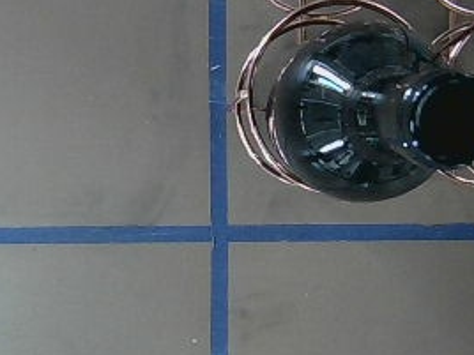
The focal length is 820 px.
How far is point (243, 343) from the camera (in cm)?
48.2
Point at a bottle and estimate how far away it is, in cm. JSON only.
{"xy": [370, 113], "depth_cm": 27.6}
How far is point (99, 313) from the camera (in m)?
0.48
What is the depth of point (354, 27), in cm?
31.8
